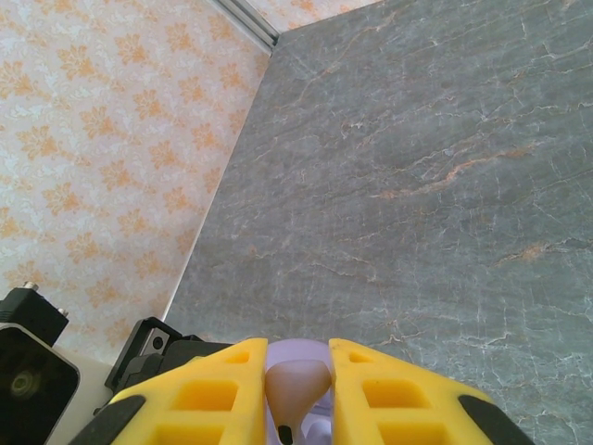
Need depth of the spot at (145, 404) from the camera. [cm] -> around 6.0 cm
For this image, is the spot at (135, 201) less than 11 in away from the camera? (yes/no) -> no
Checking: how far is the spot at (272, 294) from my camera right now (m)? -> around 0.506 m
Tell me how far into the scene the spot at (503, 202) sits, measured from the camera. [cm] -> around 33.8 cm
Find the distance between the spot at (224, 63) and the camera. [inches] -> around 29.6 in
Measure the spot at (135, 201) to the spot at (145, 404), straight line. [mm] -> around 693 mm
